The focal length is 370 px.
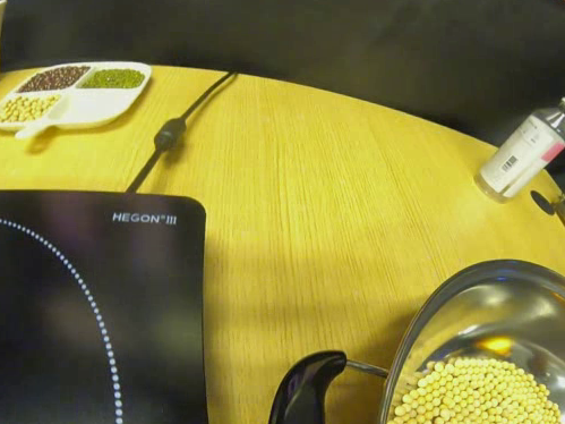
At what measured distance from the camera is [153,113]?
33.0 cm

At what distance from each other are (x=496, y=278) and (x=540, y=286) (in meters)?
0.044

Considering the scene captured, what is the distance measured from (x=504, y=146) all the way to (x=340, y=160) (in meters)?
0.219

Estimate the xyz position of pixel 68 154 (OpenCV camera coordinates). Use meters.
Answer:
(-0.177, -0.064, 0.262)

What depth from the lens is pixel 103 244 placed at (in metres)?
0.154

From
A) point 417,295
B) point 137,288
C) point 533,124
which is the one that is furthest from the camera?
point 533,124

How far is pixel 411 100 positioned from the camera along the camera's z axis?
48.7 cm

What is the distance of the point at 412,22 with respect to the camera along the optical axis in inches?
14.96

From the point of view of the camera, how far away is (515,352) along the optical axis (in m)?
0.196

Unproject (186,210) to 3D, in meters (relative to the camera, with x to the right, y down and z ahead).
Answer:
(-0.049, -0.003, 0.180)

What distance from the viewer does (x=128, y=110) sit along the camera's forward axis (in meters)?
0.326

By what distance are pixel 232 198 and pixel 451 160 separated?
316 mm

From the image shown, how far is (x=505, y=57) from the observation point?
0.398 m

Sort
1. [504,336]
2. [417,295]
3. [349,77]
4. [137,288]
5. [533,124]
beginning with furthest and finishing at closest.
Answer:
1. [349,77]
2. [533,124]
3. [417,295]
4. [504,336]
5. [137,288]

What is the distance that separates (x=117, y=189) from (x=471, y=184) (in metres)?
0.392

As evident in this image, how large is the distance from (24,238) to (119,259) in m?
0.055

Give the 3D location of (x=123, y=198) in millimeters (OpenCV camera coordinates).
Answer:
(-81, -11, 175)

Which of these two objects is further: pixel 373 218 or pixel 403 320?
pixel 373 218

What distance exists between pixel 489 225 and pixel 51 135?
456 millimetres

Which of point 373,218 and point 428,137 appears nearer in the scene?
point 373,218

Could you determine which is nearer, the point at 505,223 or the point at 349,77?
the point at 505,223

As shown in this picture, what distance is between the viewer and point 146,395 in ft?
0.369

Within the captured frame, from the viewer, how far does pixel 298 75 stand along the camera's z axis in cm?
46.0
